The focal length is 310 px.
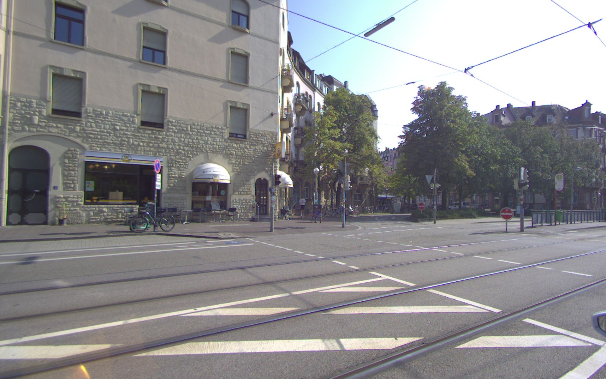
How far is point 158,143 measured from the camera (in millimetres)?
17401

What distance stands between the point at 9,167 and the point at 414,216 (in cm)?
2663

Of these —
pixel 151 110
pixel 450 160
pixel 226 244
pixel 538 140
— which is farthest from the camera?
pixel 538 140

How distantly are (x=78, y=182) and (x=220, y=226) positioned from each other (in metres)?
7.33

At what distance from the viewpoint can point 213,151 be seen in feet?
62.8

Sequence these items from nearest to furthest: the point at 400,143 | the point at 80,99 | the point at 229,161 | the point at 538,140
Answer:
the point at 80,99, the point at 229,161, the point at 400,143, the point at 538,140

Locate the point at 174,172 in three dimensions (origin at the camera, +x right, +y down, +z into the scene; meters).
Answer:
(-7.54, -1.03, 17.84)

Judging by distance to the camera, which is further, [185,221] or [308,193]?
[308,193]

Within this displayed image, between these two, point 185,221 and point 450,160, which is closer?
point 185,221

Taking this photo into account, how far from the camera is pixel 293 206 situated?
33147 millimetres

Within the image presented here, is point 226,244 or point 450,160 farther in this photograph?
point 450,160

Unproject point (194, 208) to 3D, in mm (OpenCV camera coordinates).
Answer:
(-6492, 958, 18218)

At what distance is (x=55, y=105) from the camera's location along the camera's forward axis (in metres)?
15.1

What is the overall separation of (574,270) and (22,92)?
21.2 m

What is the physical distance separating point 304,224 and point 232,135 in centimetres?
711

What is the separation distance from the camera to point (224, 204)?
1969 centimetres

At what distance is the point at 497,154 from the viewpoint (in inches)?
1310

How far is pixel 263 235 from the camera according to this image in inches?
540

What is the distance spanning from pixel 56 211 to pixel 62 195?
2.43ft

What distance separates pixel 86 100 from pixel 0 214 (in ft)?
20.3

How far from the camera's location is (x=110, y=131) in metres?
16.2

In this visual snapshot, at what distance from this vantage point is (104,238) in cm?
1172

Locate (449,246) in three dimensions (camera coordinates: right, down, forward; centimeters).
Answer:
(472, 171, 1017)
